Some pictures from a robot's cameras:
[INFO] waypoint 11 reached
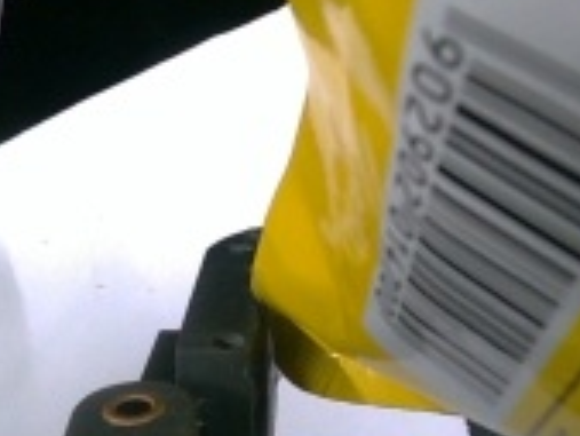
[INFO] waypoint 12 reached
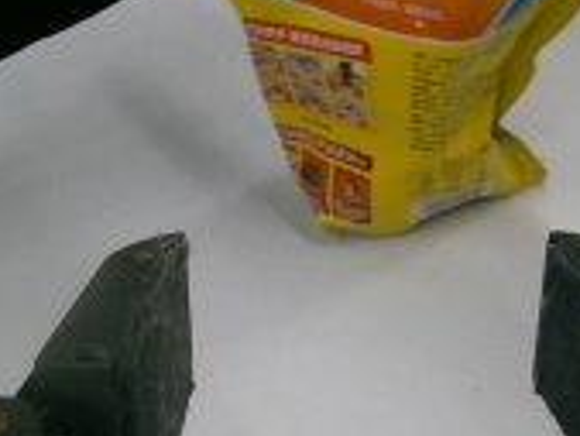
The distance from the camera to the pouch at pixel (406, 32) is 233 millimetres.
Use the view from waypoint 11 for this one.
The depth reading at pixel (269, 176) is 313 millimetres.
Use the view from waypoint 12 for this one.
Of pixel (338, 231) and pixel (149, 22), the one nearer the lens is pixel (338, 231).
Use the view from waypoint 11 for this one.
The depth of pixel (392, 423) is 221 millimetres.
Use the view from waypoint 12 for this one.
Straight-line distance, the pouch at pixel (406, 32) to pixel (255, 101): 169 millimetres.
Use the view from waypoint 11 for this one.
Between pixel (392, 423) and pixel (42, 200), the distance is 201 millimetres.
